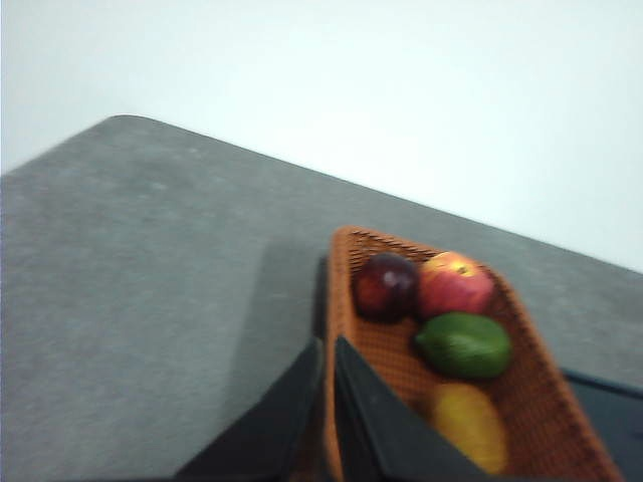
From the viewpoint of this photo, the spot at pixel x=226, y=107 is 27 in away.
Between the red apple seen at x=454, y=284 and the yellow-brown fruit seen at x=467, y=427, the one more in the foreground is the yellow-brown fruit.
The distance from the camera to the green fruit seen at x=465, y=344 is 15 in.
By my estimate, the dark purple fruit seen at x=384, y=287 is 16 in from the camera.
